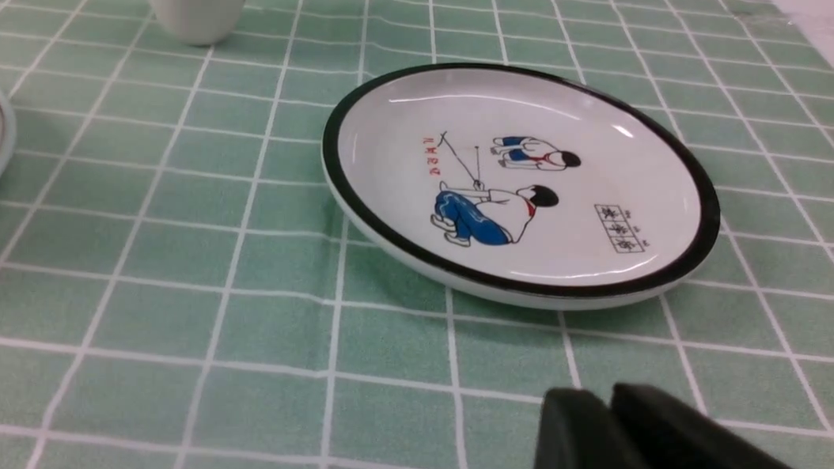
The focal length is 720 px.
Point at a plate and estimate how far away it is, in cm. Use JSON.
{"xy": [508, 178], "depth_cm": 37.7}
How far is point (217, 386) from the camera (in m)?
0.270
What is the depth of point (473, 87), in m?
0.425
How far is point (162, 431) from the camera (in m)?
0.254
